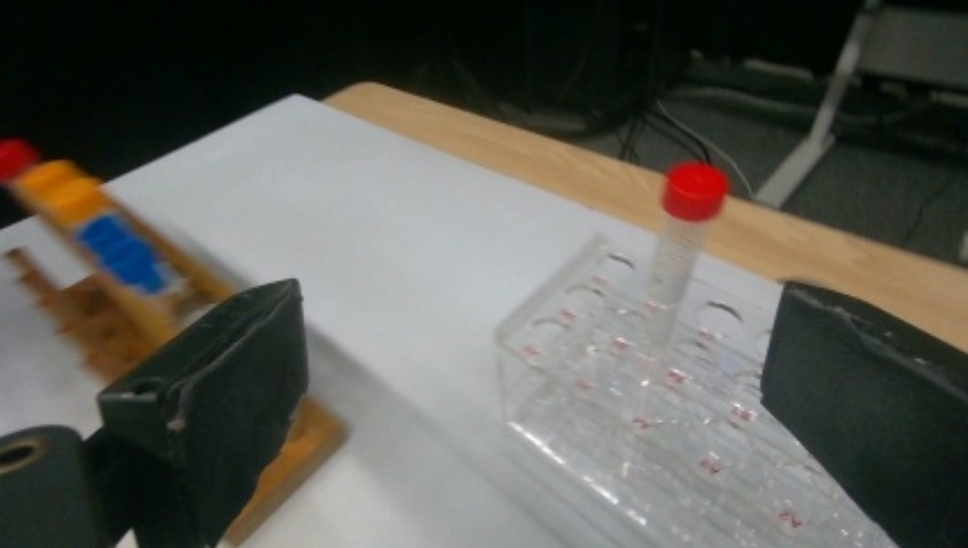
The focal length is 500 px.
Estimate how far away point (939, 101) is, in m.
1.54
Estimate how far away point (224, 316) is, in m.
0.07
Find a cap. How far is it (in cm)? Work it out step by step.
Pixel: (697, 183)
Edges: (689, 221), (701, 165)
Size in the image = sqrt((701 - 689)^2 + (221 - 165)^2) = 57 px
True size ≈ 2.0 cm
Distance = focal length * true size / size in the image = 500 * 2.0 / 57 = 17.5 cm
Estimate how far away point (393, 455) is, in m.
0.24
